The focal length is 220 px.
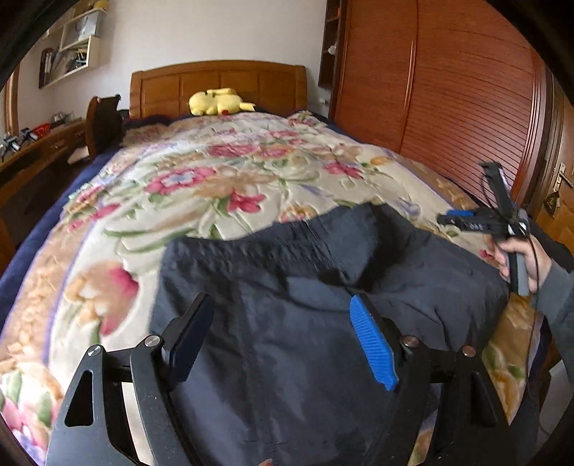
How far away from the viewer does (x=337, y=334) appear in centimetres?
16.4

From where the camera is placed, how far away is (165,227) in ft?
1.133

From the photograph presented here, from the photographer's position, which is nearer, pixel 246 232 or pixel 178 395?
pixel 178 395

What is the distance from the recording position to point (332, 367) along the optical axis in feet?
0.466

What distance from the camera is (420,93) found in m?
0.643

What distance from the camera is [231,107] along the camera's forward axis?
114.0 cm

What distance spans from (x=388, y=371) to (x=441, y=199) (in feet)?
1.996

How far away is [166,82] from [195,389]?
5.302 ft

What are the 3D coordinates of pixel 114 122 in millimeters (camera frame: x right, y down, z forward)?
(-923, -660, 822)

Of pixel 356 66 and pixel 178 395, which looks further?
pixel 356 66

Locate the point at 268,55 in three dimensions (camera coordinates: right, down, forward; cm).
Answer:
(-9.4, -133.6, 117.3)

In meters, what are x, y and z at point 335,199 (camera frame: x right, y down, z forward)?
(0.116, -0.090, 0.464)

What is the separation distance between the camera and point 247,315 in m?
0.186

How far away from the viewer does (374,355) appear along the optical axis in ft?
0.249

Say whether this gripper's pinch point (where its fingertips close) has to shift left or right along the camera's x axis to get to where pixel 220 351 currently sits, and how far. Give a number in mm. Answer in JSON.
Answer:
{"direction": "left", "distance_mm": 47}

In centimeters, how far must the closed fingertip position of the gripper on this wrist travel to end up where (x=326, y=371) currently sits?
7.0

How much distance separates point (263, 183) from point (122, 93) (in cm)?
146.7

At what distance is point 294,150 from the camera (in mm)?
734

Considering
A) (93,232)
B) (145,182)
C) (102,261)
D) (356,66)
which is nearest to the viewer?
(102,261)

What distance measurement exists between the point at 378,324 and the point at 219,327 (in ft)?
0.435

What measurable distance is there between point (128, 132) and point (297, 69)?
4.015ft

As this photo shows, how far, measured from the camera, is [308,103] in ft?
4.799

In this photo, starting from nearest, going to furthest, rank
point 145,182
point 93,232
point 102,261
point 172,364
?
1. point 172,364
2. point 102,261
3. point 93,232
4. point 145,182

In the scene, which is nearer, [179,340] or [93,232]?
[179,340]

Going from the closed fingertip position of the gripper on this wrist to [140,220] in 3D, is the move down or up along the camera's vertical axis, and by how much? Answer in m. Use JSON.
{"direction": "up", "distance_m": 0.075}

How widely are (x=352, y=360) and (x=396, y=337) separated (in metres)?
0.090

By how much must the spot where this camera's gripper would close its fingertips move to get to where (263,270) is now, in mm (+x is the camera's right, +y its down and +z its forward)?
(-19, -4, 103)
